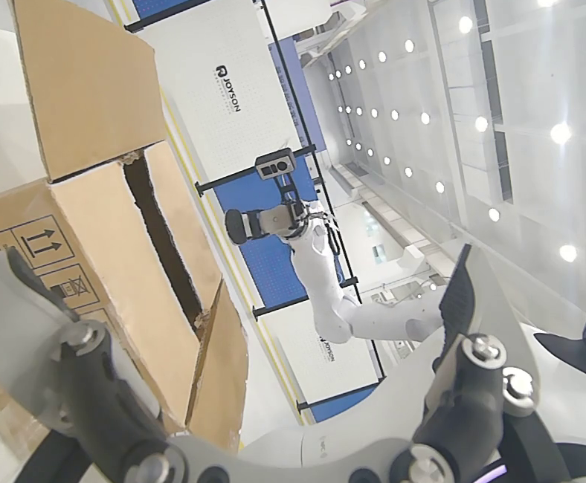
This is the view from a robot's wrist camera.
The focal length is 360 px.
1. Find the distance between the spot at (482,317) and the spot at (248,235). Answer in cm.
Roughly 50.5 cm in a straight line.
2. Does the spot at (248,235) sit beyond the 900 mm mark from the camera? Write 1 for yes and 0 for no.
0
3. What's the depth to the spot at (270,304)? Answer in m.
It's about 3.777 m away.
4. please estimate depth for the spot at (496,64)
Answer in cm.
The depth is 524.0 cm.
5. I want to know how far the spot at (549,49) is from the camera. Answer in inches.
Roughly 176.2 in.
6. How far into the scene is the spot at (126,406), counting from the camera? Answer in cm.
About 7.1 cm from the camera.
